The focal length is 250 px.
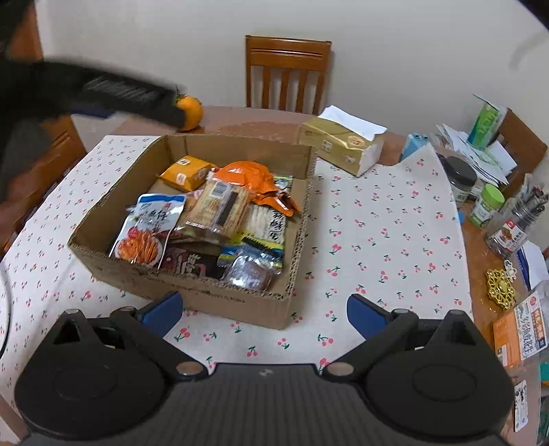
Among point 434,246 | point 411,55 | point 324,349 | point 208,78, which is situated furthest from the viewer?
point 208,78

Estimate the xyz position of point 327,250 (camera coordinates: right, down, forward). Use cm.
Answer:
(7.9, 2.0, 32.2)

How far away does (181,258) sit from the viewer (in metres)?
0.271

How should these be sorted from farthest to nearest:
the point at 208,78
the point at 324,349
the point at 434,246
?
1. the point at 208,78
2. the point at 434,246
3. the point at 324,349

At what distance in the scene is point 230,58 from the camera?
1.024 m

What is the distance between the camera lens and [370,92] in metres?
1.015

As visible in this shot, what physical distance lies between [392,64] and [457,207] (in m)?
0.914

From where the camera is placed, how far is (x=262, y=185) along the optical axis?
1.091 feet

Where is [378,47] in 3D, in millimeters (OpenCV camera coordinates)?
(503, -839, 829)

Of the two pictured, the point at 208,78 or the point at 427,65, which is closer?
the point at 427,65

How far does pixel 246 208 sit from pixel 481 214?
1.364 ft

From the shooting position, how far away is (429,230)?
1.141ft

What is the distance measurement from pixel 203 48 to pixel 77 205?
1.073m

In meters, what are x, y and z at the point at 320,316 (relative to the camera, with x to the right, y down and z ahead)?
(0.060, 0.089, 0.266)

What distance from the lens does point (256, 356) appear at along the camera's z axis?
236 mm

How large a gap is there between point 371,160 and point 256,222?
10.51 inches

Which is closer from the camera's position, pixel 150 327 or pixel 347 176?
pixel 150 327

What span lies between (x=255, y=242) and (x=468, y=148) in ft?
3.526

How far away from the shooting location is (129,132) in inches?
21.07

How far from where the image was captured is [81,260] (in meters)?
0.242

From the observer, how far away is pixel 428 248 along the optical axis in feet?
1.066

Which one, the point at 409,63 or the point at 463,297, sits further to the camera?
the point at 409,63

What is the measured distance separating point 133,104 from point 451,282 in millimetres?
397
